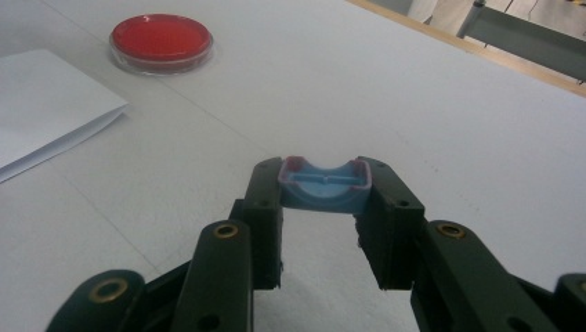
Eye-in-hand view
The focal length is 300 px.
[INFO] measured distance the paper @ (43, 116) to pixel (440, 24) (m): 2.48
[INFO] red dish in frame: yep
